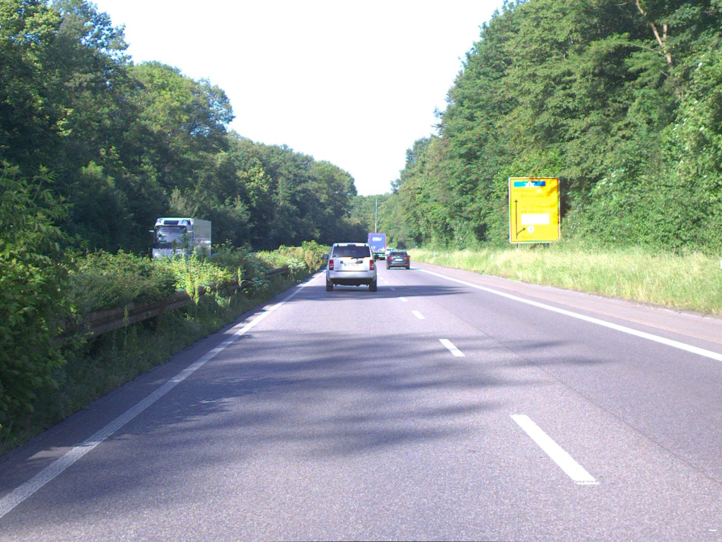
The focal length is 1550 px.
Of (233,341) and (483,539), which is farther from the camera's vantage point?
(233,341)

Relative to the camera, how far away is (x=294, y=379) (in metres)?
18.0

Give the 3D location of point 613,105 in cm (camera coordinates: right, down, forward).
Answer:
(1305, -846, 7960)

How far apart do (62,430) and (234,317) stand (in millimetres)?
17636

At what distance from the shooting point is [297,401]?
1548 centimetres

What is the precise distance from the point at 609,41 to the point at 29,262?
61.7 meters

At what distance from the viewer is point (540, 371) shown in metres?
19.4

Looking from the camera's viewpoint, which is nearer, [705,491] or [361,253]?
[705,491]

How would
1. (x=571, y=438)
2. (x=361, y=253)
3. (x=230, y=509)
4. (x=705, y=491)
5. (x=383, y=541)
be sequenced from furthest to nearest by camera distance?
(x=361, y=253), (x=571, y=438), (x=705, y=491), (x=230, y=509), (x=383, y=541)

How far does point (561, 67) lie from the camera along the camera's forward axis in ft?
261

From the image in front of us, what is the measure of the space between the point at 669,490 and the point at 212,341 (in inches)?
605

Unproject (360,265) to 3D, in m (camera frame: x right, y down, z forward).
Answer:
(-0.03, -0.19, 54.19)

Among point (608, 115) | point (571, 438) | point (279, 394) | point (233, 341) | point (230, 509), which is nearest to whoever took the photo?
point (230, 509)

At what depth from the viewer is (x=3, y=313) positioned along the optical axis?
11.8 metres

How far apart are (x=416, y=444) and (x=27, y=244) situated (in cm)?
361

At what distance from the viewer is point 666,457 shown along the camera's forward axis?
1141 cm

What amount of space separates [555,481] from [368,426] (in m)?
3.30

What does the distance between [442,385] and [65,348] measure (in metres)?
5.24

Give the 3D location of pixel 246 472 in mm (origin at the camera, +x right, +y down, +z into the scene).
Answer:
(-779, 1359, 10538)

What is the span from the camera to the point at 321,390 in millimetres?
16791

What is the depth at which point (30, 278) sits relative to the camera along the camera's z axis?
40.0ft

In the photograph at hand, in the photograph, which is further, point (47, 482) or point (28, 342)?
point (28, 342)

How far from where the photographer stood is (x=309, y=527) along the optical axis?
28.0 ft
